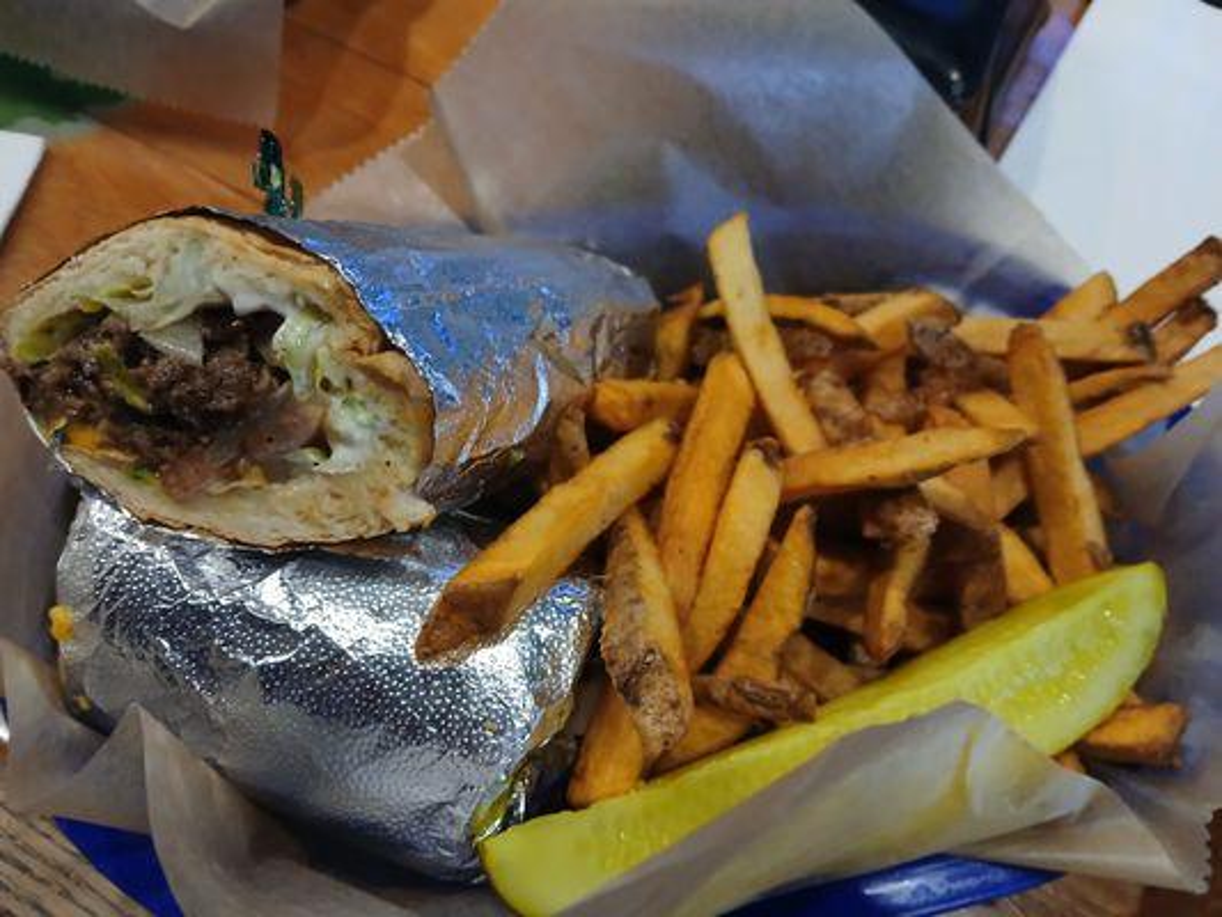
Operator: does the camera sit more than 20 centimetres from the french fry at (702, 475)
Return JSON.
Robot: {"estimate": true}
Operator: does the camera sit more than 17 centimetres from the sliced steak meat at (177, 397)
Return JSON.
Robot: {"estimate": true}
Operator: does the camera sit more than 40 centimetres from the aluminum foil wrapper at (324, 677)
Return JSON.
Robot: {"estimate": false}
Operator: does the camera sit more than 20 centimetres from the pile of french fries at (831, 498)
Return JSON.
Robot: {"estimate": true}
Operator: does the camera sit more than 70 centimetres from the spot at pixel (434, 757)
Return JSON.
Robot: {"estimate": false}
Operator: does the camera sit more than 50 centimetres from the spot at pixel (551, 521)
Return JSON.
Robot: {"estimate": false}
